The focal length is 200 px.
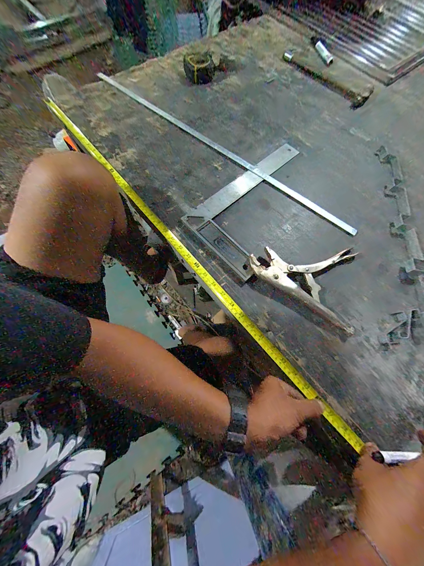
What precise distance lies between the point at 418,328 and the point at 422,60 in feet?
2.753

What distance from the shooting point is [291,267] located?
38.2 cm

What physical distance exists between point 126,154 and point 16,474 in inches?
22.13

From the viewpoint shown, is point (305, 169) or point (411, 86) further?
point (411, 86)

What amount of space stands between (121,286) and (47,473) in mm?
1005

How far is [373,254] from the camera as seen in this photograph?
1.345 ft

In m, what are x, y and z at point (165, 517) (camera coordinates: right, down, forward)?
(-0.146, 0.741, 0.645)

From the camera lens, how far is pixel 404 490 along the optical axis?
21.7 centimetres

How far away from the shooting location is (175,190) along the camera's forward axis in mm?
449

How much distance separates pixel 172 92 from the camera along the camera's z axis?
0.578 m

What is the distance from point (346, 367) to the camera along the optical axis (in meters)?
0.341

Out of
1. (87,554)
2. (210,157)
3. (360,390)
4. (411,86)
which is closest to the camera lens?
(360,390)

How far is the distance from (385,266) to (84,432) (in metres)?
0.598

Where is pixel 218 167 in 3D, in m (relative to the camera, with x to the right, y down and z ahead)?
(0.015, -0.265, 0.467)

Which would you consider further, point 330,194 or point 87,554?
point 87,554

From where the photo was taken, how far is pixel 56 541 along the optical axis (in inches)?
8.02

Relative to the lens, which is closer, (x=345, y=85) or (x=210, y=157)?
(x=210, y=157)

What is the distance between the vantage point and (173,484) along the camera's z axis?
2.785 ft

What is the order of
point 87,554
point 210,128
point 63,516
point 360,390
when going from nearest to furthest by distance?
point 63,516 → point 360,390 → point 210,128 → point 87,554

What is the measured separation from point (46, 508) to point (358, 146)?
32.81 inches

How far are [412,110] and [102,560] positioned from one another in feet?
5.624

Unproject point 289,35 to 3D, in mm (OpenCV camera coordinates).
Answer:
(262, -840, 692)

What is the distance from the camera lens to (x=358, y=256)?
1.343ft
